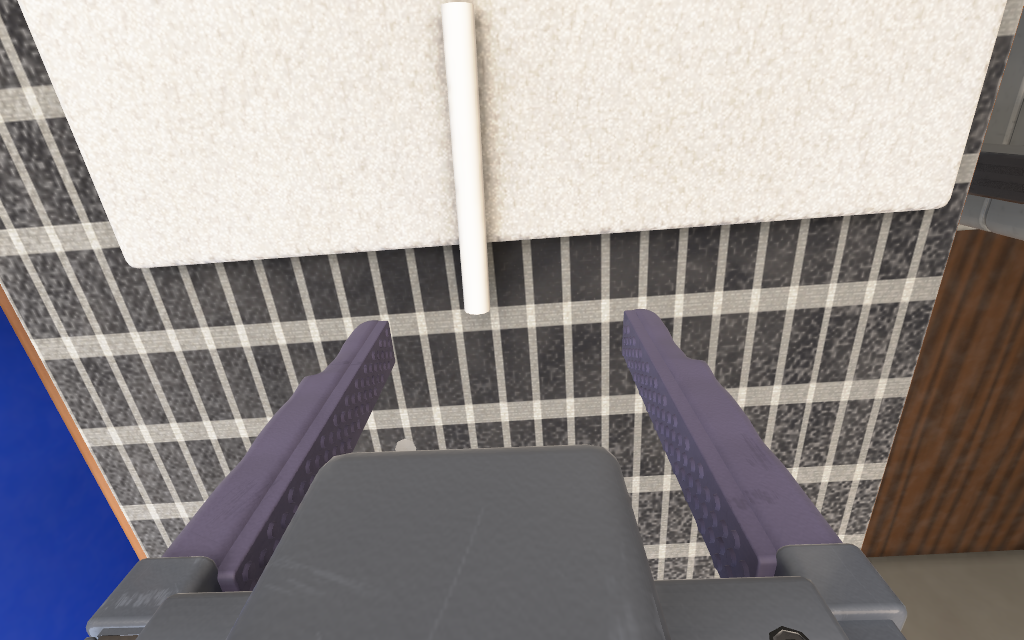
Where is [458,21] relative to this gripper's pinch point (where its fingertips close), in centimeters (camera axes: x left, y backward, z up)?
(2.4, -5.9, 14.9)

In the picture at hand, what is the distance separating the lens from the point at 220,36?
0.24 m

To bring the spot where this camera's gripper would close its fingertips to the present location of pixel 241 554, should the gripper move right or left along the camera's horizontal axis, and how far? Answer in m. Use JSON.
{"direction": "left", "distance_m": 0.043}

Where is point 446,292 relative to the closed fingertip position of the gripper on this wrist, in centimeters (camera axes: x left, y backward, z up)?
(4.1, -14.7, 2.4)

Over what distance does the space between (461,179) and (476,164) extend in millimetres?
11

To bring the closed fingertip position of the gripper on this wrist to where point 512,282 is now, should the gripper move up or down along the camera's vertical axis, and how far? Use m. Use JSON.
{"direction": "up", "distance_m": 0.030}

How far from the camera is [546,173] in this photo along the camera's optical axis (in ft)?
0.89

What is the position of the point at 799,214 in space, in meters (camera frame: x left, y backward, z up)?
(-0.169, -0.280, 0.062)

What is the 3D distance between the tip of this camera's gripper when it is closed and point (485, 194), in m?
0.13

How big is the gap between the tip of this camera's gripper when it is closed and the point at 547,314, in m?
0.15

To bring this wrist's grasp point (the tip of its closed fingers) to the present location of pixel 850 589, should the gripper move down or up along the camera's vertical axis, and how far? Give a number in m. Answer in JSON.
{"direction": "down", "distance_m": 0.031}

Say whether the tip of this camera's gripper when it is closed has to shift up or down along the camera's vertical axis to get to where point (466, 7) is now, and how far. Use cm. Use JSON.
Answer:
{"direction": "up", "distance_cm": 15.5}

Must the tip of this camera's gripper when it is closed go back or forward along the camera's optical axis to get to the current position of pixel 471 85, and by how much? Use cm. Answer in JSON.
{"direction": "forward", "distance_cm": 7.2}

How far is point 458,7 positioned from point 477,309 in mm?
155

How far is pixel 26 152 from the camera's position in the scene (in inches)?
11.07

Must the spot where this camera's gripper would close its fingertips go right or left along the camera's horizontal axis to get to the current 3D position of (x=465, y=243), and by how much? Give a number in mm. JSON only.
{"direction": "left", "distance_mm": 25}

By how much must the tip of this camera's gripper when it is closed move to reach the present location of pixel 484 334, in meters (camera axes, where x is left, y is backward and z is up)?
(0.017, -0.159, -0.004)

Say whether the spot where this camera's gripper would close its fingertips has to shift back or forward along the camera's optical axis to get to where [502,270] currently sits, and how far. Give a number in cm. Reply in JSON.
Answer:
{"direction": "forward", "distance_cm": 14.0}

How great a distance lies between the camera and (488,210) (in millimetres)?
280
